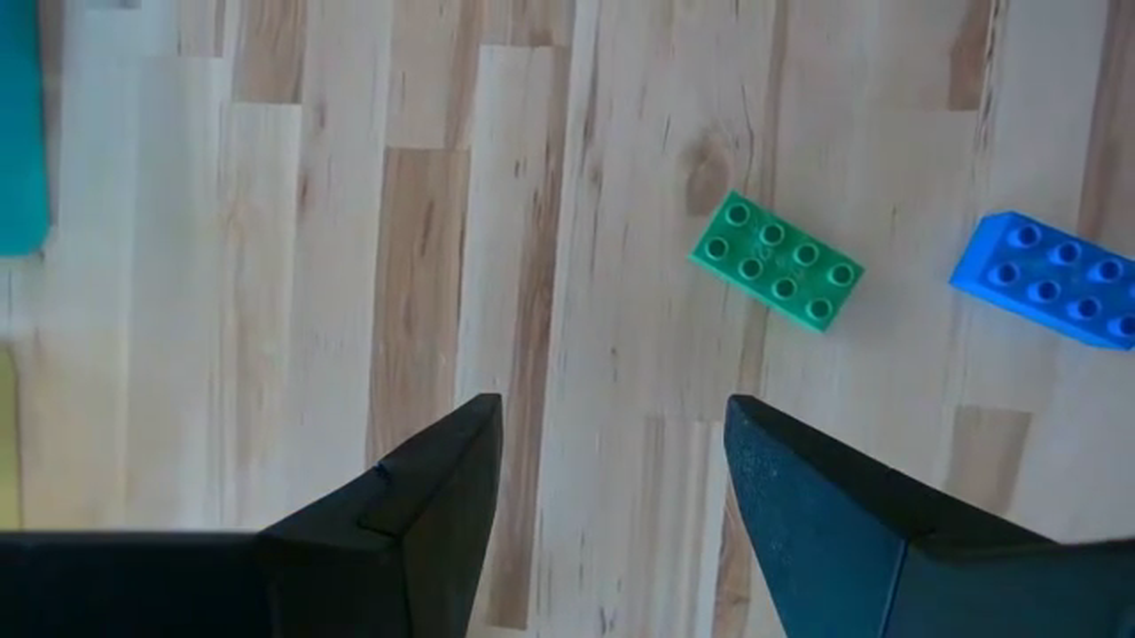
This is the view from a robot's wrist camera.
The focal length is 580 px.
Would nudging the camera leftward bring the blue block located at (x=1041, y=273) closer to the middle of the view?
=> no
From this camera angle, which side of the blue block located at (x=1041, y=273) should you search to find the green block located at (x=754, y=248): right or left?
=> left
